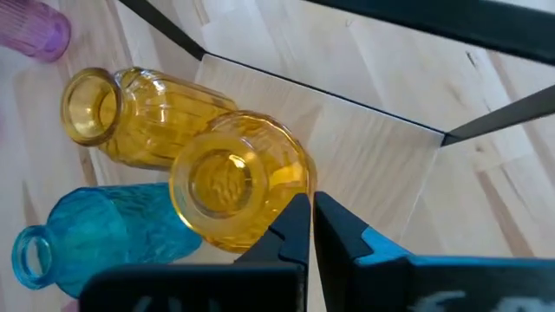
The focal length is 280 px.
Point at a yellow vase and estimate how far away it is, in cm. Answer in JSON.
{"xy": [135, 112], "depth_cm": 13.4}
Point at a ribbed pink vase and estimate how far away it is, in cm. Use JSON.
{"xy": [35, 29], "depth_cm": 30.3}
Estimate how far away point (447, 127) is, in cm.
22.8
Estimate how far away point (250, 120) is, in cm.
13.6
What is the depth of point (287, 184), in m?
0.127
